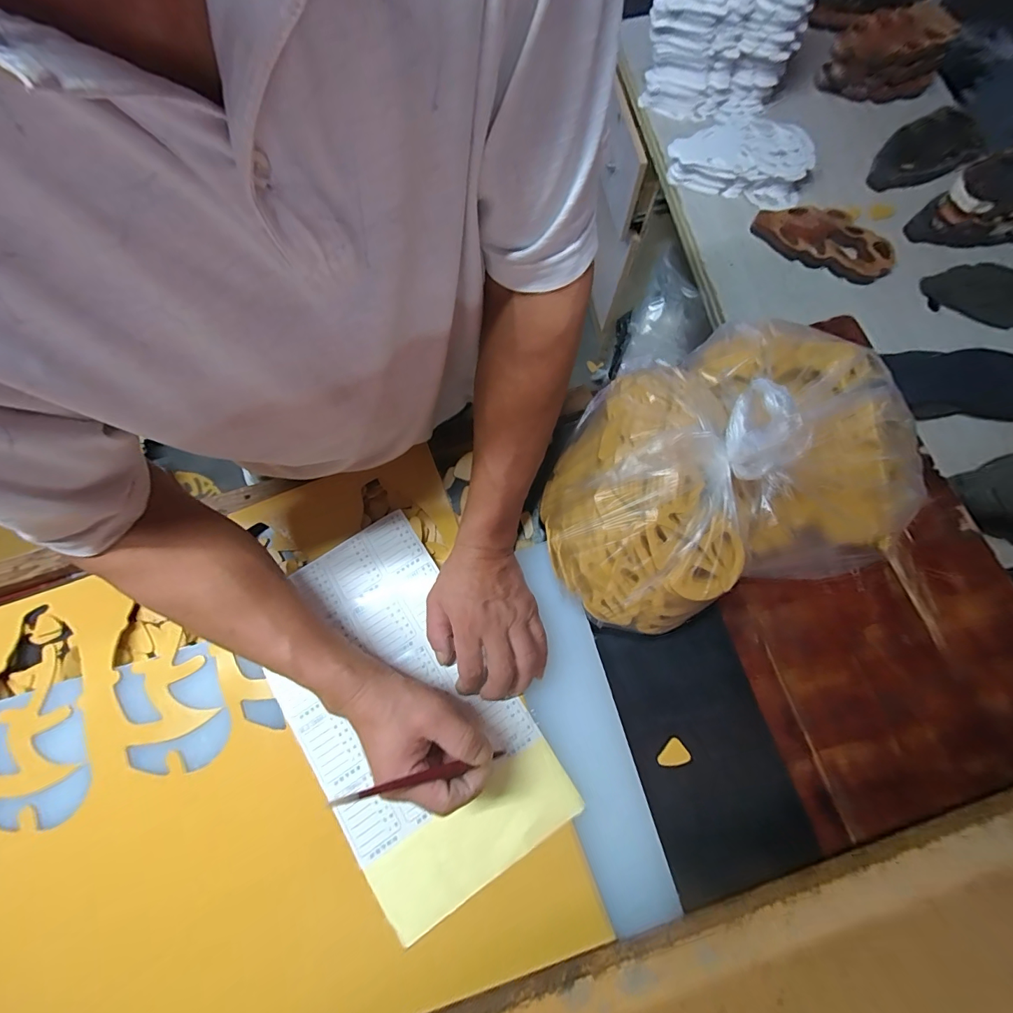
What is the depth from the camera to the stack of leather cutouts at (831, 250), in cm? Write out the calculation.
Opposite edges: (756, 214), (894, 265)
Real size parallel to the image plane ≈ 25.0 cm
Size in the image = √((894 − 756)² + (265 − 214)²) = 147 px
Focal length ≈ 430 px
Distance from the camera = focal length × real size ÷ size in the image = 430 × 25.0 ÷ 147 = 73.1 cm
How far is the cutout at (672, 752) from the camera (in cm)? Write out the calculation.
Opposite edges: (656, 757), (691, 757)
Real size parallel to the image plane ≈ 3.6 cm
Size in the image = 691 − 656 = 35 px
Distance from the camera = focal length × real size ÷ size in the image = 430 × 3.6 ÷ 35 = 44.2 cm
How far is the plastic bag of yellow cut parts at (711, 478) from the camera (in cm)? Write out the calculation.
Opposite edges: (545, 539), (912, 415)
Real size parallel to the image plane ≈ 39.5 cm
Size in the image = √((912 − 545)² + (539 − 415)²) = 387 px
Distance from the camera = focal length × real size ÷ size in the image = 430 × 39.5 ÷ 387 = 43.9 cm
